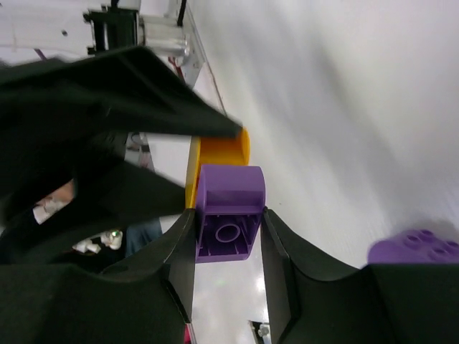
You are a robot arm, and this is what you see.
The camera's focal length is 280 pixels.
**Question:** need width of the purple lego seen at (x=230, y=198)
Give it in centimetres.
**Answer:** 3.0 cm

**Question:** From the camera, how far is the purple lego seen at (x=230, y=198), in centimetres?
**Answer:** 13.4 cm

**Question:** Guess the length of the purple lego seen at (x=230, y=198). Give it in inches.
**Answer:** 2.0 in

